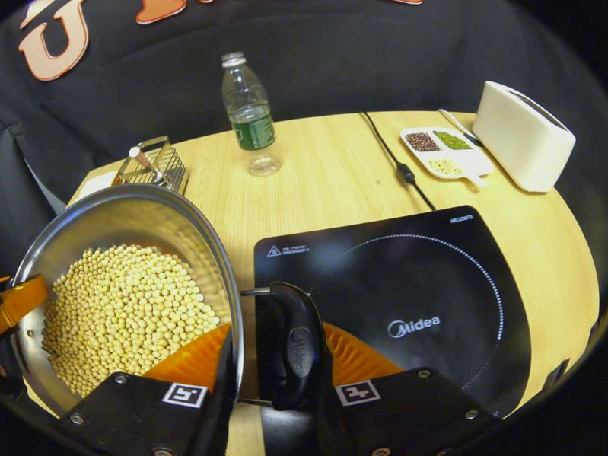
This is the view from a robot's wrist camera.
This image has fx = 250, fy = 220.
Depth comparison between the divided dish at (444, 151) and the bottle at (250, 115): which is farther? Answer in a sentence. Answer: The divided dish is further.
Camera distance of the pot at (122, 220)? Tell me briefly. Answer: About 190 mm.
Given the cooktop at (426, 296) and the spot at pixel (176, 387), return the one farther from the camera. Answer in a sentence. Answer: The cooktop at (426, 296) is further away.
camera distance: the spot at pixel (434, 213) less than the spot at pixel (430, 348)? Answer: No
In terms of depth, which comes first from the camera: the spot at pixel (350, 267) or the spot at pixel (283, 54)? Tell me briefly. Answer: The spot at pixel (350, 267), it seems.
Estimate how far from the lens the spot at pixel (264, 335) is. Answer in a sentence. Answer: I'd say 188 mm.
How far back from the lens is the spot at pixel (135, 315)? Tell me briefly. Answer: About 169 mm.
